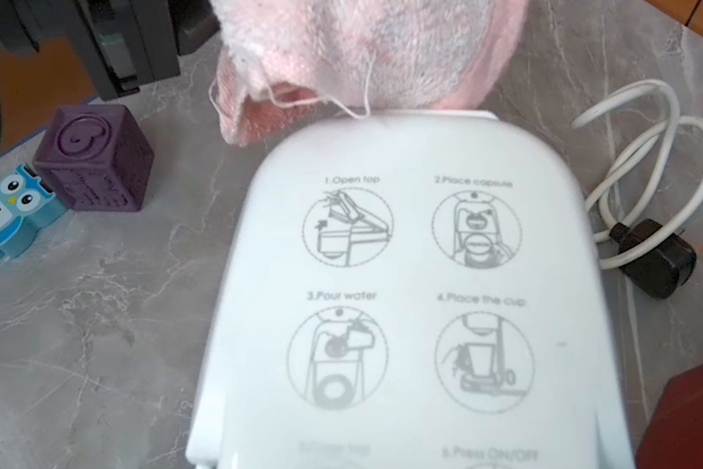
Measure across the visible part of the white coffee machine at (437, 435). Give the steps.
Real size ≈ 9.4 cm
Edges: (189, 435), (629, 435)
Size in pixels = 629 - 189 = 440 px
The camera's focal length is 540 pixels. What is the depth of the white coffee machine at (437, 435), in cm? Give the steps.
Distance = focal length * real size / size in pixels = 540 * 9.4 / 440 = 11.5 cm
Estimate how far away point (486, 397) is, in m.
0.116
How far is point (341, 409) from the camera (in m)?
0.114
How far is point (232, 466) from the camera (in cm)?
10.9
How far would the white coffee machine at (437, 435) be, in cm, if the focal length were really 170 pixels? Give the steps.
Distance = focal length * real size / size in pixels = 170 * 9.4 / 440 = 3.6 cm
